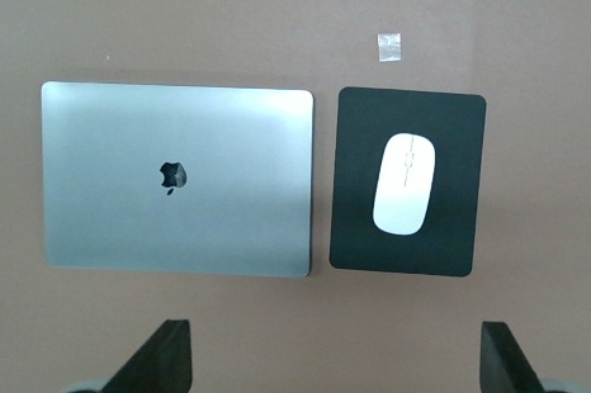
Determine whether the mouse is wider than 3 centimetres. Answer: yes
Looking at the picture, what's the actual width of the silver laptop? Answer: 21.0 centimetres
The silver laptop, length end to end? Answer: 30.8 centimetres
